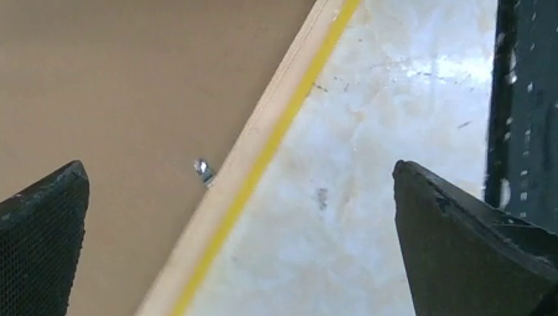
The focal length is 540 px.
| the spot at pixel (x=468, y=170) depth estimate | 26.6 cm. |
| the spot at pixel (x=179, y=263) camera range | 29.7 cm. |
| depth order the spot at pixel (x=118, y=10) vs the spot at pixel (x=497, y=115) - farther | The spot at pixel (x=118, y=10). |
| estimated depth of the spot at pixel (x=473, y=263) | 10.2 cm. |
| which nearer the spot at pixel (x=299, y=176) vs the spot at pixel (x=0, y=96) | The spot at pixel (x=299, y=176). |
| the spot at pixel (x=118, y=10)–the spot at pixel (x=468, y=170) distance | 23.1 cm. |
